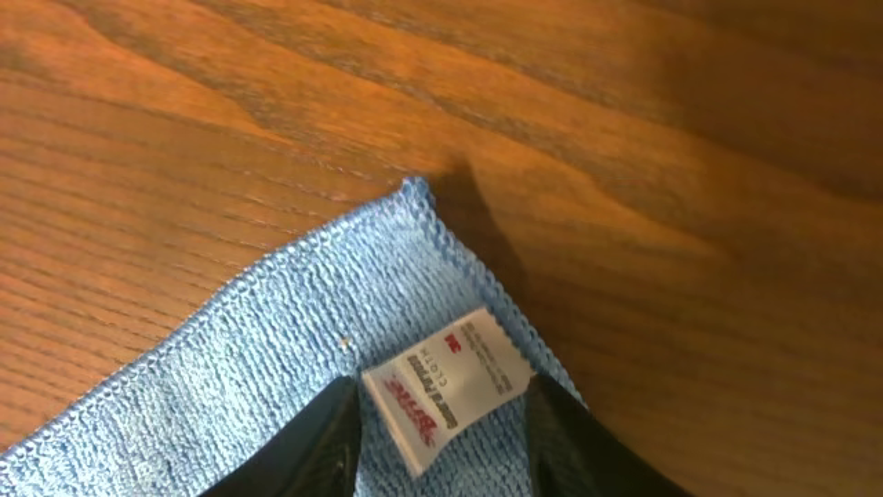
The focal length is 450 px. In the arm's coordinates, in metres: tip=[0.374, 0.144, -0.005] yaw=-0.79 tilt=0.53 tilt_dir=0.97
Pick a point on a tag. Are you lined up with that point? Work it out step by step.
Tag: at (461, 373)
Where the gripper would land: (436, 411)
Offset right in the image ≈ 0.006 m
Offset up in the image ≈ 0.010 m
Image right, in the arm's axes = (cos(yaw), sin(yaw)) = (cos(-0.79), sin(-0.79)) = (0.704, -0.710)
Image up, in the arm's axes = (-sin(yaw), cos(yaw)) = (0.710, 0.704)
Move = offset right * image right + offset up * image up = 0.006 * (0.704, -0.710) + 0.010 * (0.710, 0.704) = (0.011, 0.003) m
Target = tip + move = (0.374, 0.144) + (0.011, 0.003) = (0.385, 0.147) m
Distance to move = sqrt(0.011^2 + 0.003^2) = 0.011 m
Lined up (within 0.02 m)? 0.011 < 0.02, so yes
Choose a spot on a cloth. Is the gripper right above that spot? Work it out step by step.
Cloth: at (353, 291)
Where the gripper would land: (436, 411)
Offset right in the image ≈ -0.017 m
Offset up in the image ≈ 0.025 m
Image right, in the arm's axes = (cos(yaw), sin(yaw)) = (cos(-0.79), sin(-0.79)) = (0.704, -0.710)
Image up, in the arm's axes = (-sin(yaw), cos(yaw)) = (0.710, 0.704)
Move = offset right * image right + offset up * image up = -0.017 * (0.704, -0.710) + 0.025 * (0.710, 0.704) = (0.006, 0.030) m
Target = tip + move = (0.374, 0.144) + (0.006, 0.030) = (0.380, 0.174) m
Distance to move = sqrt(0.006^2 + 0.030^2) = 0.031 m
Lined up (within 0.02 m)? 0.031 >= 0.02, so no
